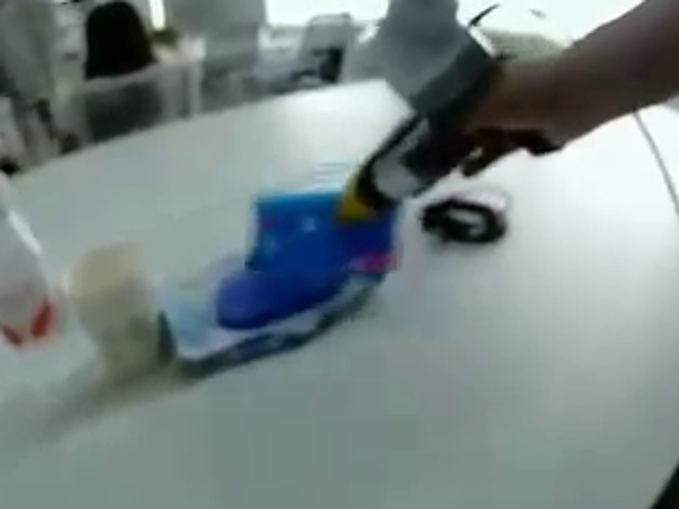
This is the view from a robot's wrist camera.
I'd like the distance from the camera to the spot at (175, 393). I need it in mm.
306 mm
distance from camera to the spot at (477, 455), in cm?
25.4 cm
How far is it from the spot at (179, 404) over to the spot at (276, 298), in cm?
11.9 cm
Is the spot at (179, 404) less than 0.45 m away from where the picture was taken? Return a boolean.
true
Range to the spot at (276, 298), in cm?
37.6 cm
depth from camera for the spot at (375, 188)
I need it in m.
0.334 m
